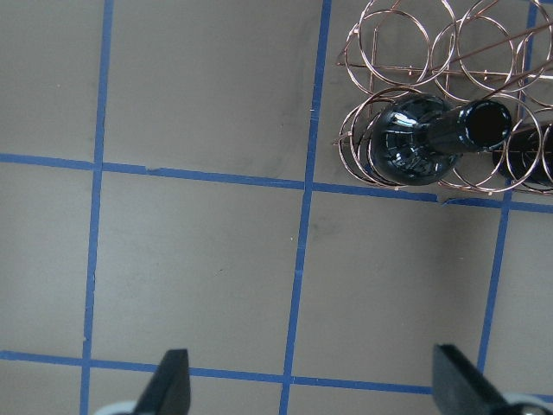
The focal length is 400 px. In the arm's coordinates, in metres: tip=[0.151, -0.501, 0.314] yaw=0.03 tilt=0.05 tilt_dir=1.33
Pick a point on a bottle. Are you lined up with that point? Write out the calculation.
Bottle: at (419, 136)
Going straight down, the gripper lands at: (286, 244)
Error right in the picture ≈ 0.090 m
Error up in the picture ≈ 0.102 m
Picture right, in the arm's axes = (cos(yaw), sin(yaw)) = (cos(0.03), sin(0.03)) = (1.000, 0.030)
Picture up, in the arm's axes = (-sin(yaw), cos(yaw)) = (-0.030, 1.000)
Move = error right · picture right + error up · picture up = 0.090 · (1.000, 0.030) + 0.102 · (-0.030, 1.000) = (0.087, 0.105) m
Goal = tip + move = (0.151, -0.501) + (0.087, 0.105) = (0.238, -0.396) m
Length of the move = √(0.087² + 0.105²) = 0.136 m
Lined up (within 0.02 m)? 0.136 ≥ 0.02, so no
